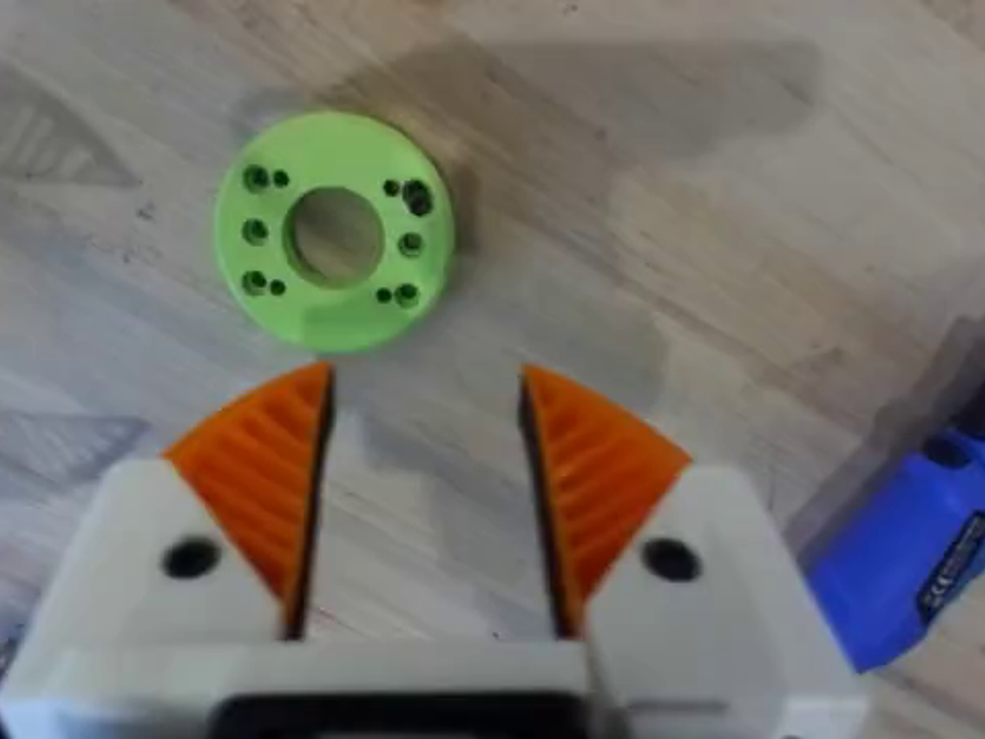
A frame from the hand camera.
The green round disc is approximately 8.6 centimetres in width.
From the viewpoint of this photo, the green round disc is 26.4 centimetres away.
